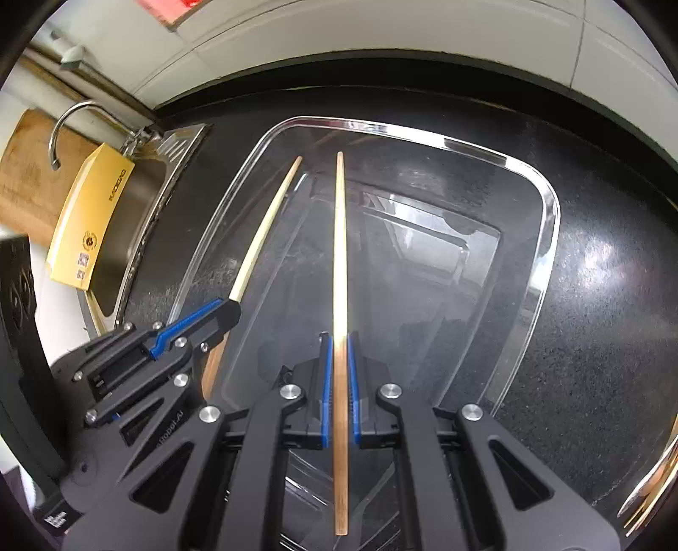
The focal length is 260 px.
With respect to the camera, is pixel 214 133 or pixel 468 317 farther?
pixel 214 133

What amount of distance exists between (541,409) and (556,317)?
0.06 m

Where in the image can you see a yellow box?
[89,221]

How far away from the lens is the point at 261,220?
199 millimetres

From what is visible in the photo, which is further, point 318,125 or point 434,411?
point 318,125

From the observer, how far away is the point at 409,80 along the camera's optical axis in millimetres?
188

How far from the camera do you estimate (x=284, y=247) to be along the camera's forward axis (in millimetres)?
195

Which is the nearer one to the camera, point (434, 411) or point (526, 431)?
point (434, 411)

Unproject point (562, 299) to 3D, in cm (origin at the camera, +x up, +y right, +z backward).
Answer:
(-1.3, 14.2, -12.1)

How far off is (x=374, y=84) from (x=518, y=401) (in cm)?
29.8

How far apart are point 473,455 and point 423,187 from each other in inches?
6.18

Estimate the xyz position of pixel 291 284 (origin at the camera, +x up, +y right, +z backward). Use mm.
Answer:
(-5, -35, -185)

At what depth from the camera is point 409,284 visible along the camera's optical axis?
158mm

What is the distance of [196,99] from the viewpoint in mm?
332

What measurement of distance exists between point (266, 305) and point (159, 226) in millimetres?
229

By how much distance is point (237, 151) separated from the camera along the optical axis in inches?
10.15

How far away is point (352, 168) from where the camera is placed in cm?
18.3

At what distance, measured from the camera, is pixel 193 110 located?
14.15 inches
